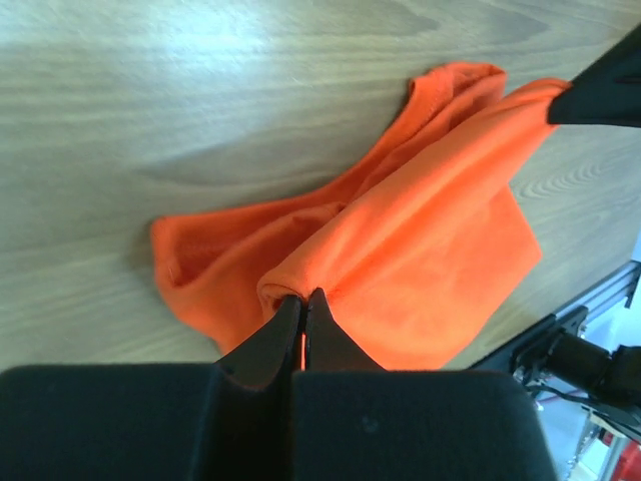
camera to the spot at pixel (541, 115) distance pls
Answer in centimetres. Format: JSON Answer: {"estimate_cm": 22.9}
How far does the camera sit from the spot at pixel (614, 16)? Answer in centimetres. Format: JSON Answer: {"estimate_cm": 36.4}
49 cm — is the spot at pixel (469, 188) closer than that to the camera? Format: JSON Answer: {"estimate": true}
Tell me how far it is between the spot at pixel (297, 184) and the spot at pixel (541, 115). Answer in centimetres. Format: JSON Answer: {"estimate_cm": 14.9}
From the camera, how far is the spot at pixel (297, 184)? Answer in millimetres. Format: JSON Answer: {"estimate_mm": 216}
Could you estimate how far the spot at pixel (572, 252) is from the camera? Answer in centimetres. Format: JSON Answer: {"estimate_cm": 49.3}
